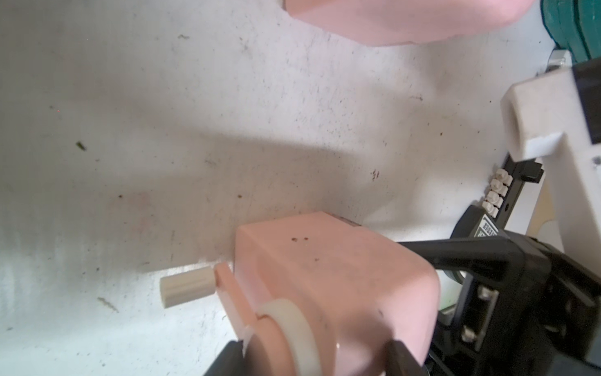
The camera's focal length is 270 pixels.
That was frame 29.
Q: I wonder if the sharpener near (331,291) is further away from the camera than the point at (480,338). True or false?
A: False
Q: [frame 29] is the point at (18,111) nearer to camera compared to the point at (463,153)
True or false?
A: True
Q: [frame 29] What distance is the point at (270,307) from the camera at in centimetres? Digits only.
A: 8.8
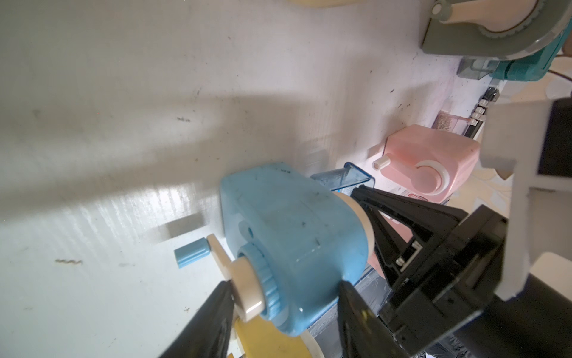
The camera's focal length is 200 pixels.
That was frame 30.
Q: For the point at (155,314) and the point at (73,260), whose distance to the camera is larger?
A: point at (155,314)
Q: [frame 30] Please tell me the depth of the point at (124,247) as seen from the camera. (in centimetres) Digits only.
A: 11.1
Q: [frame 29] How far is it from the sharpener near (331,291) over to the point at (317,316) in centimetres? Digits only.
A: 0.8
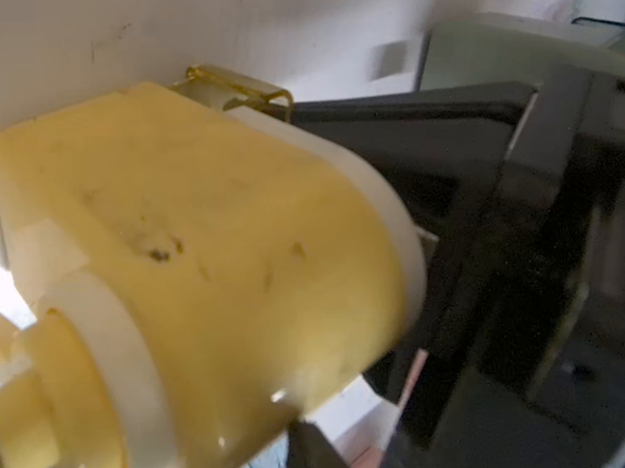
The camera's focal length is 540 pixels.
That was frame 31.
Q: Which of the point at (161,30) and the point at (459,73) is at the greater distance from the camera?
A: point at (459,73)
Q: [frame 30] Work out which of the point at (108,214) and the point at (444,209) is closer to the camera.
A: point at (108,214)
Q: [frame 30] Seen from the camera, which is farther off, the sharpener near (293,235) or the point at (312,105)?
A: point at (312,105)
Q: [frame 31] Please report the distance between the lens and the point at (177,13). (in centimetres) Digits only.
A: 14.3
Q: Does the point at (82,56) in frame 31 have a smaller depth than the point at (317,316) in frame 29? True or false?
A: False
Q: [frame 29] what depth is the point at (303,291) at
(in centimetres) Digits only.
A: 8.8
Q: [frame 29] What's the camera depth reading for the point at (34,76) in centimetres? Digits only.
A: 8.8
